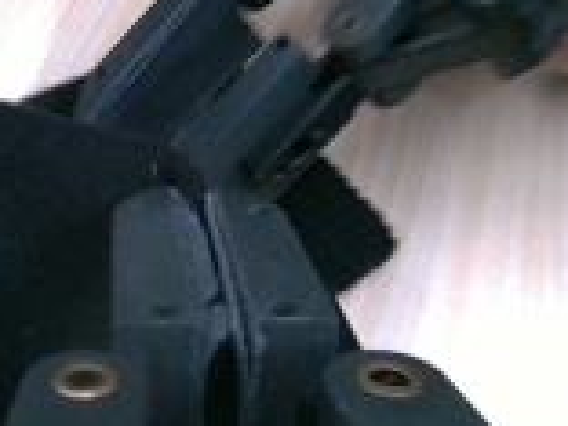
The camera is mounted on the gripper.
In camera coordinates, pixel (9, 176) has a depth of 9.5 cm.
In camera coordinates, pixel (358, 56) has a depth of 13.3 cm.
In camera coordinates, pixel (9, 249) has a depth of 9.7 cm.
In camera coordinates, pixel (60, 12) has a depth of 18.8 cm.
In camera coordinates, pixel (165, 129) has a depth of 16.7 cm.
